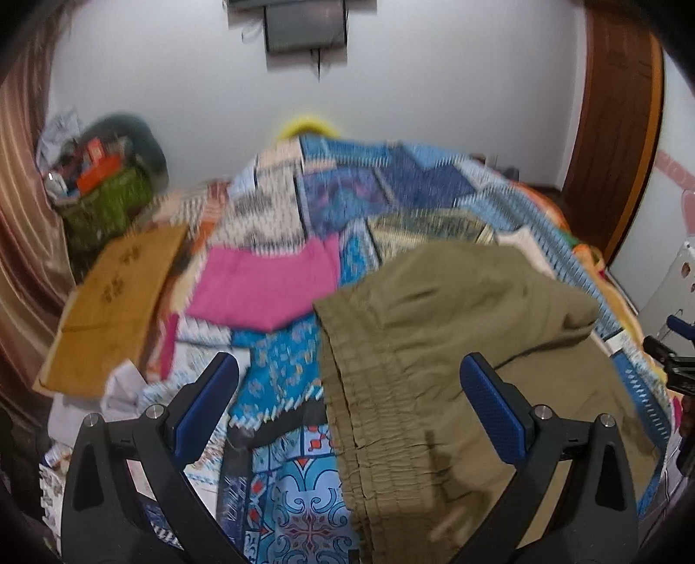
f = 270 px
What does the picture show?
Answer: A robot gripper's view of an olive-brown garment and a pink cloth on a bed with a patchwork cover.
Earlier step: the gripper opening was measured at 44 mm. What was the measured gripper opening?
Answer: The gripper opening was 44 mm.
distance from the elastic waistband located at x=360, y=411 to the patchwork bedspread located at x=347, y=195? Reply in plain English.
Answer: They're about 491 mm apart.
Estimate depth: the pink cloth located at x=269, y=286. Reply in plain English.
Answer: The camera is 410 mm from the pink cloth located at x=269, y=286.
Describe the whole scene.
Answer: A bed with a colorful patchwork cover stands against a pale wall, with an olive-brown garment and a pink cloth lying on it. A curtain and a pile of assorted items are on the left, and a brown wooden door is on the right. Dark gripper fingers with blue pads reach in from the bottom.
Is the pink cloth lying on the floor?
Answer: No, it's on the bed.
